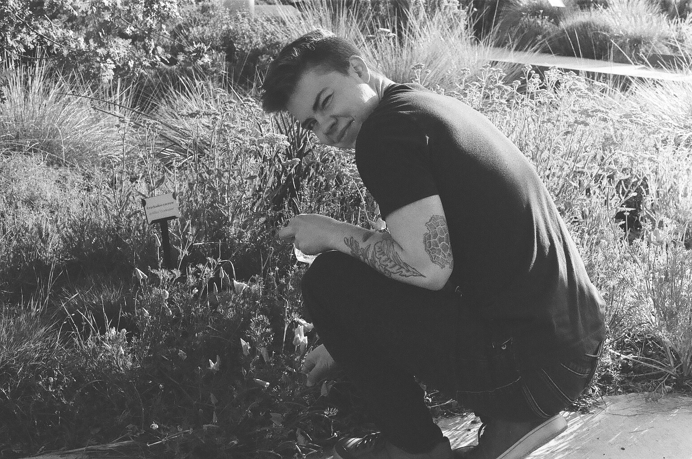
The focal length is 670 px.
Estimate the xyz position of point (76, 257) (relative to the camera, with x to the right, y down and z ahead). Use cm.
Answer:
(-129, 13, 321)

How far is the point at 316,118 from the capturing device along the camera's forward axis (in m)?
2.07

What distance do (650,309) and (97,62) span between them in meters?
3.34

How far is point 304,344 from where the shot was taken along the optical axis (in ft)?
7.47

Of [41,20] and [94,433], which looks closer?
[94,433]

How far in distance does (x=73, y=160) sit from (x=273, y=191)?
2.17 metres

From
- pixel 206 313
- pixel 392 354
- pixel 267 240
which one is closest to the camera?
pixel 392 354

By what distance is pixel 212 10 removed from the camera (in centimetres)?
888

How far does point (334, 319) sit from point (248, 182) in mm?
1458

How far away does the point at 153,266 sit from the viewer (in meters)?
3.03

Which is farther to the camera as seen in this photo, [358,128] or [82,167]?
[82,167]

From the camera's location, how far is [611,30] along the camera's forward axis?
1009 centimetres

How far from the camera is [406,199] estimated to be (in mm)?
1732

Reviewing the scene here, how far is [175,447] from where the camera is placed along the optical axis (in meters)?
2.11

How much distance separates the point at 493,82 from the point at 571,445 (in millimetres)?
2607

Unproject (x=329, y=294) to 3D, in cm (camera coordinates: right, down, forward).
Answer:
(-5, 19, 199)

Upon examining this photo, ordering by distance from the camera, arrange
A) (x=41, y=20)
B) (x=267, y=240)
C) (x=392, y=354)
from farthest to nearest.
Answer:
1. (x=41, y=20)
2. (x=267, y=240)
3. (x=392, y=354)

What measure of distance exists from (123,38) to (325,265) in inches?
133

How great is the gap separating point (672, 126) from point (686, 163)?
105 cm

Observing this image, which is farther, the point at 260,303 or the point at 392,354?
the point at 260,303

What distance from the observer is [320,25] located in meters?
7.60

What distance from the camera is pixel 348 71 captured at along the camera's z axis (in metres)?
2.03

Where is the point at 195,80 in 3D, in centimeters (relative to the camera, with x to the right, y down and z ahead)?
(-128, -127, 573)
